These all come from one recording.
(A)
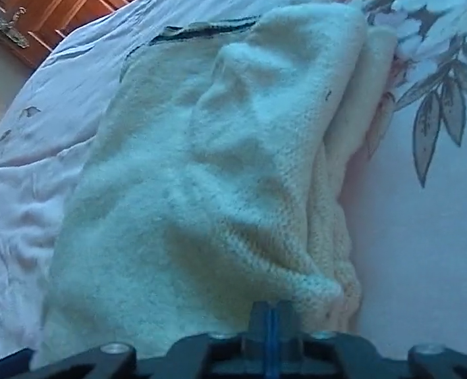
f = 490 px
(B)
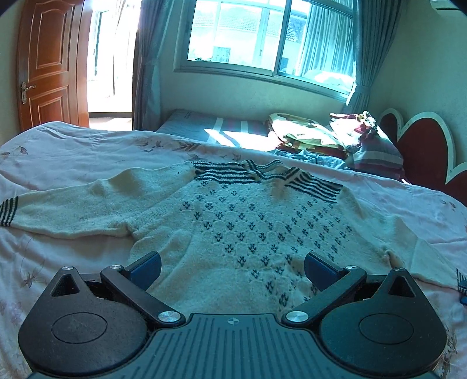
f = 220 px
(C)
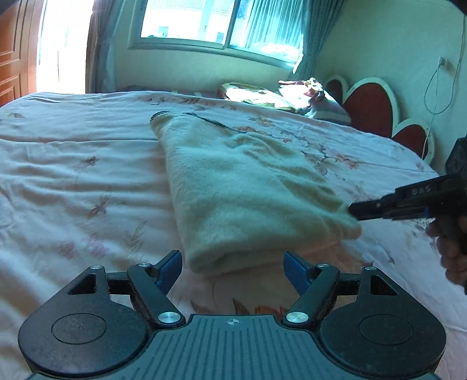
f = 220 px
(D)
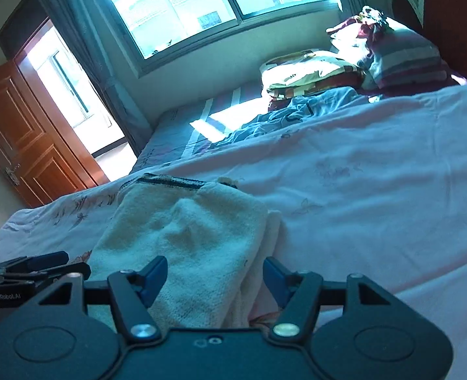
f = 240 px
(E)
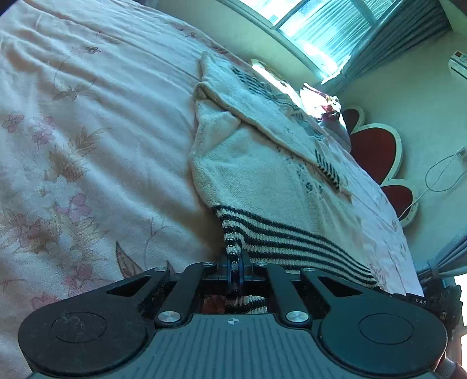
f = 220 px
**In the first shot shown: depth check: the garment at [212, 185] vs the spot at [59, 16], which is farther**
Between the garment at [212, 185] and the spot at [59, 16], the more distant from the lens is the spot at [59, 16].

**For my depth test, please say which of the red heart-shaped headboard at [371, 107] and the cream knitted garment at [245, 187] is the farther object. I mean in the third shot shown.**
Of the red heart-shaped headboard at [371, 107] and the cream knitted garment at [245, 187], the camera is farther from the red heart-shaped headboard.

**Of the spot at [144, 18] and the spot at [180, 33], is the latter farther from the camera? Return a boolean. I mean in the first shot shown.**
False

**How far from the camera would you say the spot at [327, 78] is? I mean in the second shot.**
The distance between the lens and the spot at [327, 78] is 1857 mm.

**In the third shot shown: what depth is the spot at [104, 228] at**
The spot at [104, 228] sits 193 mm from the camera.

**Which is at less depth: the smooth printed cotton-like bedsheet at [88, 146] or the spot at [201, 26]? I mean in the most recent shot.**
Comparing the smooth printed cotton-like bedsheet at [88, 146] and the spot at [201, 26], the smaller distance from the camera belongs to the smooth printed cotton-like bedsheet at [88, 146].

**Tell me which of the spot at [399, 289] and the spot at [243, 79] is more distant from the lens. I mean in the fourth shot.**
Looking at the spot at [399, 289] and the spot at [243, 79], the one further back is the spot at [243, 79].

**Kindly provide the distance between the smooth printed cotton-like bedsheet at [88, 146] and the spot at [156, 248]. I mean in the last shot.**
Straight-line distance, the smooth printed cotton-like bedsheet at [88, 146] to the spot at [156, 248]: 92 mm.

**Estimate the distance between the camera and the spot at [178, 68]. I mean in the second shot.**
The spot at [178, 68] appears at a camera distance of 1664 mm.

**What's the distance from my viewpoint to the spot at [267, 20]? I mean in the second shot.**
The spot at [267, 20] lies at roughly 1452 mm from the camera.

